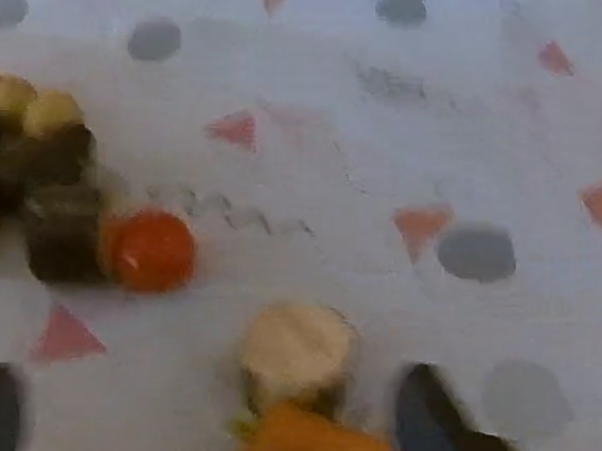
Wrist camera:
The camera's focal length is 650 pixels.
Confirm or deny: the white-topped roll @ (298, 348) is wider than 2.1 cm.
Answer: Yes
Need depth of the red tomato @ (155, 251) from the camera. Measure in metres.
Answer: Maybe 0.214 m.
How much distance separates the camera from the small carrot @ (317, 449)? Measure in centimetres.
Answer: 16.1 cm, roughly.
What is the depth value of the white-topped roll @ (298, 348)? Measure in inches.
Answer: 7.0 in from the camera.
